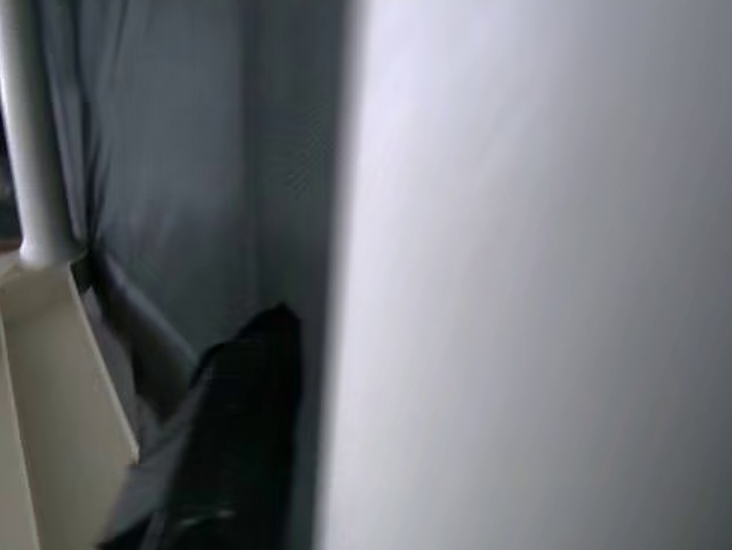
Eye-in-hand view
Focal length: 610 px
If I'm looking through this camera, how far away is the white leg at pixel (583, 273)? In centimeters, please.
approx. 7.2 cm
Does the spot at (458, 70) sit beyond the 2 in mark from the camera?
yes
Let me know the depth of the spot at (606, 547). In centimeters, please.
approx. 7.6 cm
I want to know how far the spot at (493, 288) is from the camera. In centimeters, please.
approx. 7.8 cm
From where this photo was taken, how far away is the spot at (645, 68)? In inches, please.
approx. 2.7 in
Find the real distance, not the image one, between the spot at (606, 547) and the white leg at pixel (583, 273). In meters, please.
approx. 0.034 m
